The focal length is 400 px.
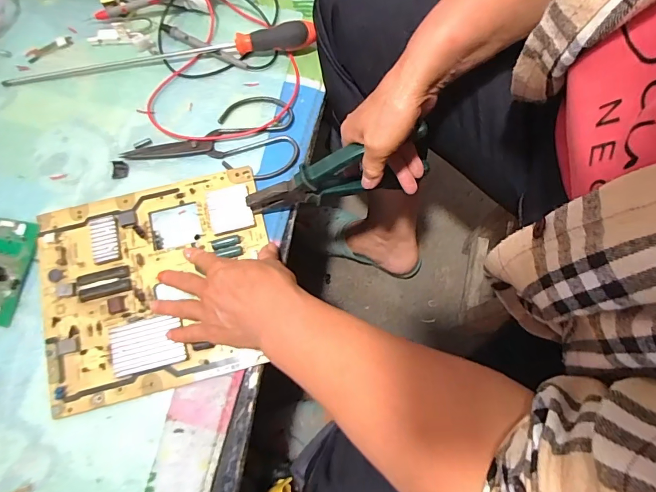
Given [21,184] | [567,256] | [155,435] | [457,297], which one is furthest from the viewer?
[457,297]

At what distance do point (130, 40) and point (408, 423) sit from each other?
547 mm

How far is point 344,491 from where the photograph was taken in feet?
0.84

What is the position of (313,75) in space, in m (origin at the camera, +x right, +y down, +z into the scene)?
(-0.019, -0.221, 0.526)

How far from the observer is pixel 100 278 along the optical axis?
425 mm

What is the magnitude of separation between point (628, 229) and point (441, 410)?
0.13m

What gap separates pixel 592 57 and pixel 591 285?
0.13 metres

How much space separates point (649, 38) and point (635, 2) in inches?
0.74

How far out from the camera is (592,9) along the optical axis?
205 mm

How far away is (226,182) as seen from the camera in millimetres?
460

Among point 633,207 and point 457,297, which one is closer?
point 633,207

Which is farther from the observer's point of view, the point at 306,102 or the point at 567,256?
the point at 306,102

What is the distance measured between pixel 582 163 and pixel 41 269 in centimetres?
49.9

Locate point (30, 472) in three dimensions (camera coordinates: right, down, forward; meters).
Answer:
(-0.287, 0.218, 0.390)

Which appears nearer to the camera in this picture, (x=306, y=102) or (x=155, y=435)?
(x=155, y=435)

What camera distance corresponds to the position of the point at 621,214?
0.594 feet

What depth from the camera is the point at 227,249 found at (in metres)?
0.44

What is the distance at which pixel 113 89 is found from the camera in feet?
1.65

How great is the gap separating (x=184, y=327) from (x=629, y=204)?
362 mm

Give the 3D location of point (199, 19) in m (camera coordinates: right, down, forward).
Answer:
(-0.170, -0.300, 0.534)

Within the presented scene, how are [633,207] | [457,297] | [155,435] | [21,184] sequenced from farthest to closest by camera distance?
[457,297] > [21,184] > [155,435] > [633,207]

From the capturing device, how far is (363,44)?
1.362 feet

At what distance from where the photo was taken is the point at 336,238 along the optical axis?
693mm
